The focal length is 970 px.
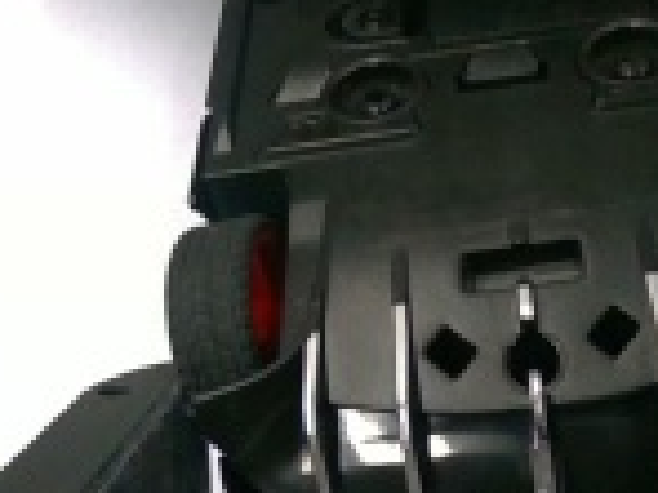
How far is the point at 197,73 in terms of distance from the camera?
166 millimetres

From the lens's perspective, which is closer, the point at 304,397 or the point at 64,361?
the point at 304,397

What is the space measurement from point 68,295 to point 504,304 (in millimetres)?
83

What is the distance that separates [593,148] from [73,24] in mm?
116

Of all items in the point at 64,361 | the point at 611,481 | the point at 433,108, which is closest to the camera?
the point at 611,481

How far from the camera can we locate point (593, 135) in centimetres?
9.0

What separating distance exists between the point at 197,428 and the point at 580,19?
0.182ft

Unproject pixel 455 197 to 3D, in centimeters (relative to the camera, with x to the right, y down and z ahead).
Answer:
(1.2, -0.4, 8.9)

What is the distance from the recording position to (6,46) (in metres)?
0.18

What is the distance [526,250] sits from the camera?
0.278 ft

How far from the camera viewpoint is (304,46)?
10.5 centimetres

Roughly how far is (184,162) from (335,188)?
6.7cm

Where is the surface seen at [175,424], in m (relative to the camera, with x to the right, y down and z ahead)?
(-0.013, 0.015, 0.084)

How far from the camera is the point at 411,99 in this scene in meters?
0.10

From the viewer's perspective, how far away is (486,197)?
0.291 ft

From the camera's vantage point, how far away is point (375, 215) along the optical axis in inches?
3.56

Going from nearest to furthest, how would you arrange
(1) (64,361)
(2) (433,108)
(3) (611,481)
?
(3) (611,481)
(2) (433,108)
(1) (64,361)

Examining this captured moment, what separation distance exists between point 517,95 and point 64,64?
3.98 inches

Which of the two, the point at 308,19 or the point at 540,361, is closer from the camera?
the point at 540,361

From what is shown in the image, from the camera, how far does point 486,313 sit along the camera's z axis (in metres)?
0.08

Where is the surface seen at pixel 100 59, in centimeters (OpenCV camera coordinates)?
(-3.8, -3.1, 17.2)
